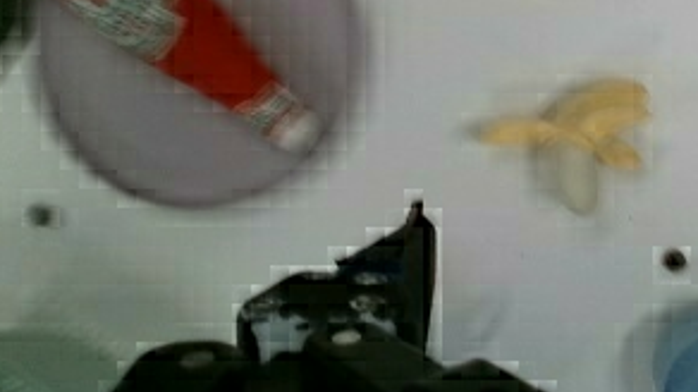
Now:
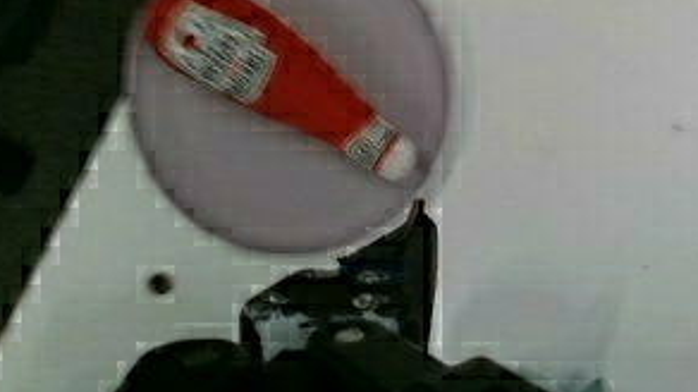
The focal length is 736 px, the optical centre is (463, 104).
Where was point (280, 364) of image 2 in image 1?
on the gripper
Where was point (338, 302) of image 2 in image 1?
on the gripper
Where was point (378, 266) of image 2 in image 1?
on the gripper
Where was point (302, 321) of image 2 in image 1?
on the gripper
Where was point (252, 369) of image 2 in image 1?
on the gripper
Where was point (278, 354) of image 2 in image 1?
on the gripper
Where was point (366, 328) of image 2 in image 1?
on the gripper
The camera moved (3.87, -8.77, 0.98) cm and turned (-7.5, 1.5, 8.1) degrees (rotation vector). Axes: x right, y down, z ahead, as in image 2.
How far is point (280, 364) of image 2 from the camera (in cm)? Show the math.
Match in image 1: it moves with the camera, so can't triangulate
Depth ~ 10.3 cm
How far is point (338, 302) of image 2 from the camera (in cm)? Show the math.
Match in image 1: it moves with the camera, so can't triangulate
Depth ~ 11.8 cm
